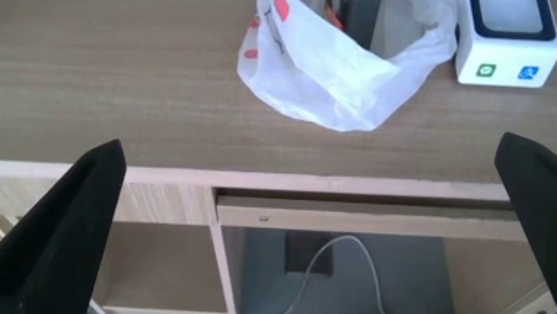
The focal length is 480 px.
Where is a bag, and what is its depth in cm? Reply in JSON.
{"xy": [333, 85], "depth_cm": 43.8}
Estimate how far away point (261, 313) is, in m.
1.096
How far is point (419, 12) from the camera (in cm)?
56.1
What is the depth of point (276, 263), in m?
1.164
